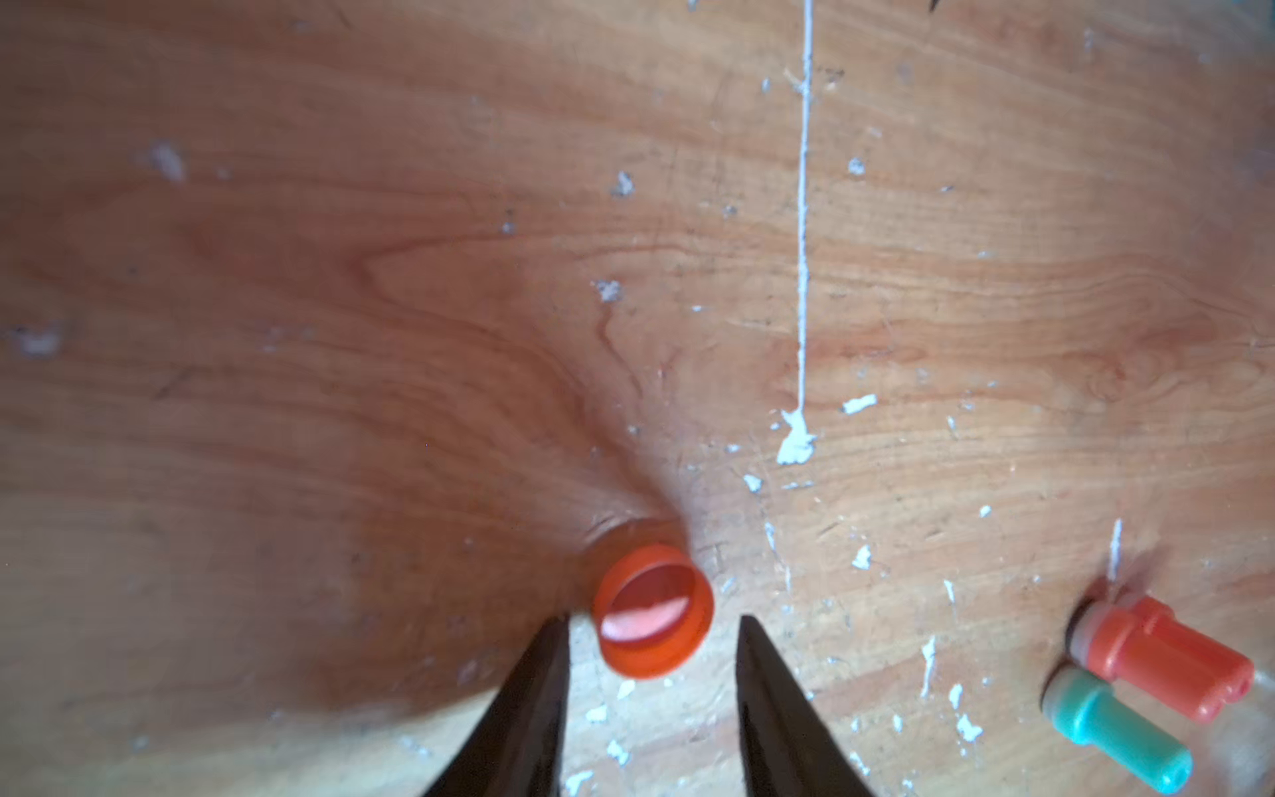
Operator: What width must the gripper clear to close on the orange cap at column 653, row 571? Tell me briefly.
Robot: The real-world width of the orange cap at column 653, row 571 is close to 2.7 centimetres.
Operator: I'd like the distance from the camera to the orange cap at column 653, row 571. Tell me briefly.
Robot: The camera is separated from the orange cap at column 653, row 571 by 9.8 centimetres.
